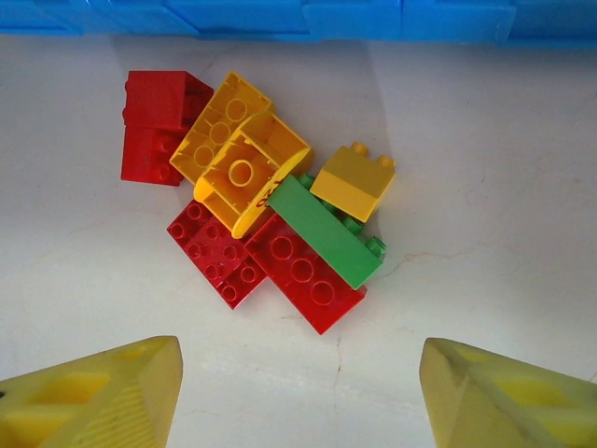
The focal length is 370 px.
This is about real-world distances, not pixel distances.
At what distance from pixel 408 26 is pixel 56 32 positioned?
0.220m

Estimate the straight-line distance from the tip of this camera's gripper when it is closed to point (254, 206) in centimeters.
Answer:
9.9

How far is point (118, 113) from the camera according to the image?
0.250m

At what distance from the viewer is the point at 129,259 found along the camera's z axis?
0.251 meters

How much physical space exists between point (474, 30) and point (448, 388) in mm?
158

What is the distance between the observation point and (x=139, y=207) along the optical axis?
24.7cm

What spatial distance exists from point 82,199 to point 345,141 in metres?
0.191

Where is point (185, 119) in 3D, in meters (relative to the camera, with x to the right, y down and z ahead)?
(-0.063, -0.058, 0.205)

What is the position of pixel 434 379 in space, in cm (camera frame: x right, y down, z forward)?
(3.2, 3.7, 8.6)

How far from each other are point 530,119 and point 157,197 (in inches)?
8.70

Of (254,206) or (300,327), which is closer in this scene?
(254,206)

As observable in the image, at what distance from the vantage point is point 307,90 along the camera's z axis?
0.213 m

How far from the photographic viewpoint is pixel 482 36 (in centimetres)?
17.1

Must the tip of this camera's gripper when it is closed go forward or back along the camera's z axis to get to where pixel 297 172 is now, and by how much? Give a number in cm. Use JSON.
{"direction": "forward", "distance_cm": 9.9}

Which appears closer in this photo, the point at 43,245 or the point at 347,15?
the point at 347,15

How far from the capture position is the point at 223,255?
205mm

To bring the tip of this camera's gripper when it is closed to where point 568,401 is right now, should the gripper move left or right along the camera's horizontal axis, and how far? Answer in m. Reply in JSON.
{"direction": "right", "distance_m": 0.047}

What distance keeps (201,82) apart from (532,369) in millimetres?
208

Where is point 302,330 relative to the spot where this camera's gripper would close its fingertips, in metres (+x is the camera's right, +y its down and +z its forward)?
(0.002, 0.030, 0.123)

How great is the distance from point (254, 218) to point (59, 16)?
16.2cm

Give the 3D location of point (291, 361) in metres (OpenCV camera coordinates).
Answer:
(-0.003, 0.083, 0.220)

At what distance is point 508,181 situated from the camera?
185mm

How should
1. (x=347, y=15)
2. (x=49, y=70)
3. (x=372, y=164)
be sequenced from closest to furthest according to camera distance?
(x=347, y=15) < (x=372, y=164) < (x=49, y=70)

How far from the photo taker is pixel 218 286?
0.211m

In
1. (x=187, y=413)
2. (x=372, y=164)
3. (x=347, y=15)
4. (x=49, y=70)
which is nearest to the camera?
(x=347, y=15)

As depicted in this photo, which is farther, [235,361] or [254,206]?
[235,361]

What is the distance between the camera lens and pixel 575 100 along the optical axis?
17.6 cm
